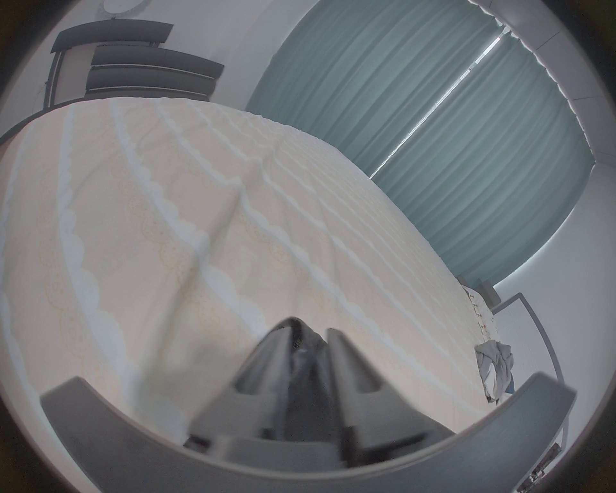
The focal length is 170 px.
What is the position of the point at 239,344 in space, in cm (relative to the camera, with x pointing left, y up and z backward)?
(4.0, -5.8, -8.6)

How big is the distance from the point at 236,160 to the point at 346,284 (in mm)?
209

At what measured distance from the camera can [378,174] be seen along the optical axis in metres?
1.331

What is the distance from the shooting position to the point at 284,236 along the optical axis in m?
0.164

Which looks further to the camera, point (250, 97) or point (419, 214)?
point (250, 97)

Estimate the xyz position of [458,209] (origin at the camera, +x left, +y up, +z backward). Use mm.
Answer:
(-1311, 326, -1113)

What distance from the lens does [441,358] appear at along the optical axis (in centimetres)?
20.6

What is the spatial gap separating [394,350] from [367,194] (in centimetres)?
54.9

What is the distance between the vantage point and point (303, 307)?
127 mm

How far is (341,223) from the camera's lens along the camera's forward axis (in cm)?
27.1

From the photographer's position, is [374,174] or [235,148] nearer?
[235,148]

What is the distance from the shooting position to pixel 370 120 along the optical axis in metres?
1.162

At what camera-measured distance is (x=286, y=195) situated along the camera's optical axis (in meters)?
0.218

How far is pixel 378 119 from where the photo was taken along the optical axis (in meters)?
1.133

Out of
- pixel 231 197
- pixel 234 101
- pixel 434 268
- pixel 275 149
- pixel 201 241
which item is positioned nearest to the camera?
pixel 201 241

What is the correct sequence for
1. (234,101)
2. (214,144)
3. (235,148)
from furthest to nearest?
(234,101), (235,148), (214,144)

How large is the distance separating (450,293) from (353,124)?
1474 millimetres

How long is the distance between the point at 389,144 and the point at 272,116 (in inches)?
49.82

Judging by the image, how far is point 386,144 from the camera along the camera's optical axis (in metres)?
1.195

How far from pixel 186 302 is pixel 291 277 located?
0.081m

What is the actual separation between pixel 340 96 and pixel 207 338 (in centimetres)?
182.2

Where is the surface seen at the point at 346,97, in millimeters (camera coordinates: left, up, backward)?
(-346, 1338, -1153)

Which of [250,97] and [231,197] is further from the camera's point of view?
[250,97]
